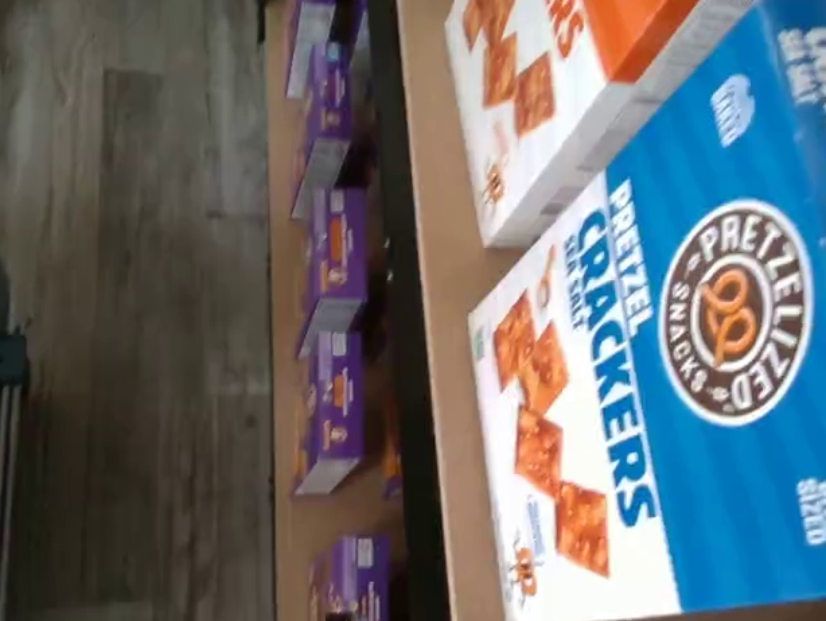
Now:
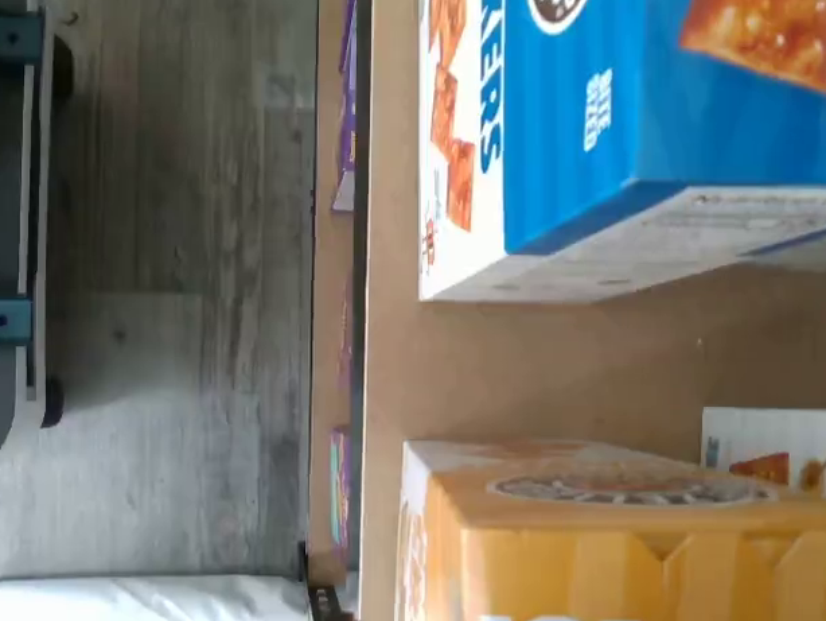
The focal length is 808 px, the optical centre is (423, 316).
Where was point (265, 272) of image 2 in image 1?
[221, 567]
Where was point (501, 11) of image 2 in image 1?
[630, 386]
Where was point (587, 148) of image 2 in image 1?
[813, 541]
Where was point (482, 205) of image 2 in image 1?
[627, 556]
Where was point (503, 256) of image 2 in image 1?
[676, 612]
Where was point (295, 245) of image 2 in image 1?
[252, 535]
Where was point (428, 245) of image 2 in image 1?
[522, 575]
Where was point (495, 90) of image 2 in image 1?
[636, 454]
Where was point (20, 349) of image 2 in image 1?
out of view
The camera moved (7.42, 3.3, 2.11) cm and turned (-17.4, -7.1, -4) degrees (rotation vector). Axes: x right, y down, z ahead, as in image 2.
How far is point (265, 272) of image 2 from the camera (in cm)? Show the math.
Same point in image 1: (221, 567)
Lens distortion: small
Without the rotation = (221, 567) rotated by (17.4, 7.1, 4) degrees = (324, 301)
Shift in x = 324 - 265 = 59 px
Pixels from centre = 324 - 423 = -99 px
Depth = (focal length * move right - pixels from centre * move ahead) / shift = (808 * 7.42 - (-99) * 2.11) / 59 = (5995.36 - (-208.89)) / 59 = 6204.25 / 59 = 105.2 cm
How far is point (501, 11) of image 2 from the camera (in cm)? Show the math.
Same point in image 1: (630, 386)
Lens distortion: small
Without the rotation = (630, 386) rotated by (17.4, 7.1, 4) degrees = (749, 154)
Shift in x = 749 - 501 = 248 px
Pixels from centre = 749 - 423 = 326 px
Depth = (focal length * move right - pixels from centre * move ahead) / shift = (808 * 7.42 - 326 * 2.11) / 248 = (5995.36 - 687.86) / 248 = 5307.5 / 248 = 21.4 cm
